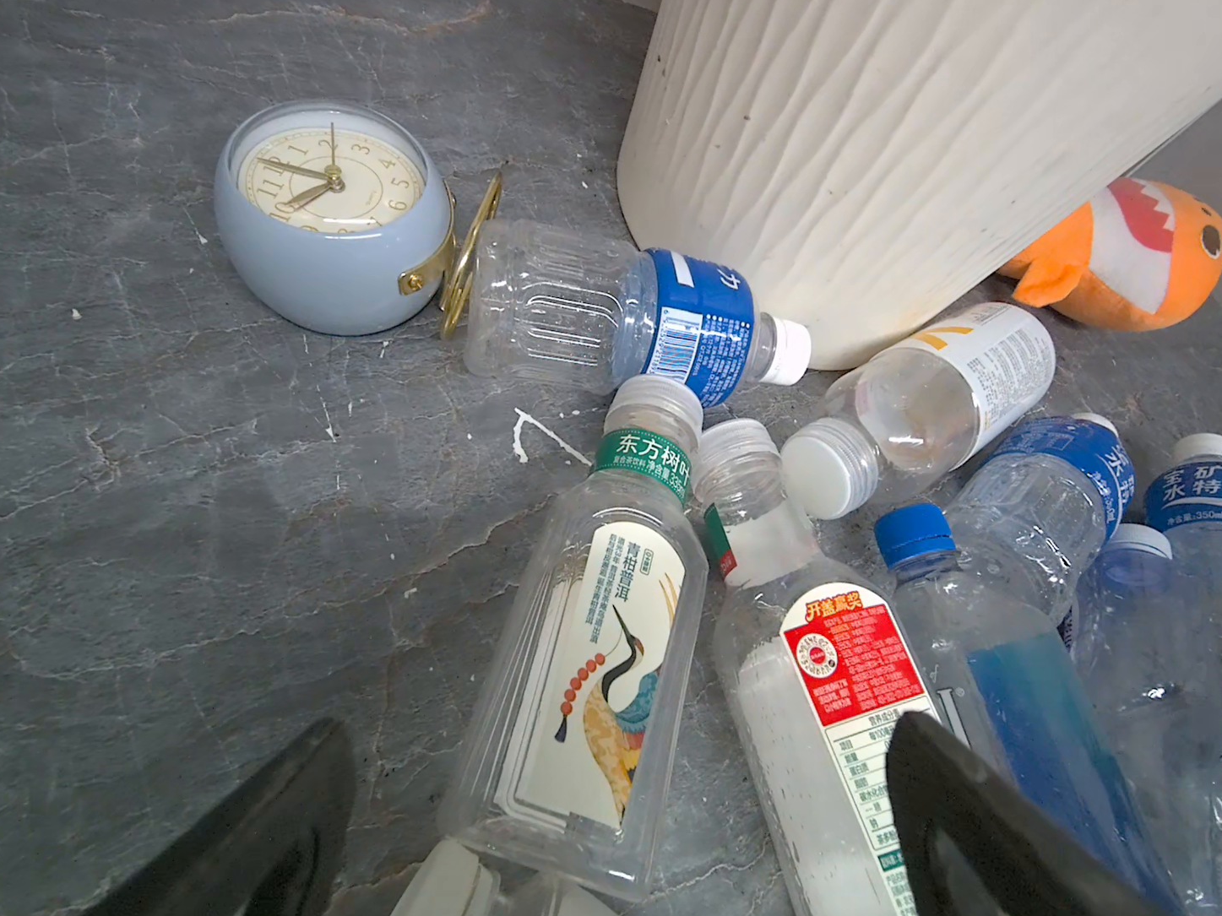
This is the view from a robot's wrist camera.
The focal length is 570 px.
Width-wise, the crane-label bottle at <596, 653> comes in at 2.2 inches.
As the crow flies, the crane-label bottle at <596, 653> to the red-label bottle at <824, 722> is 3.0 inches.
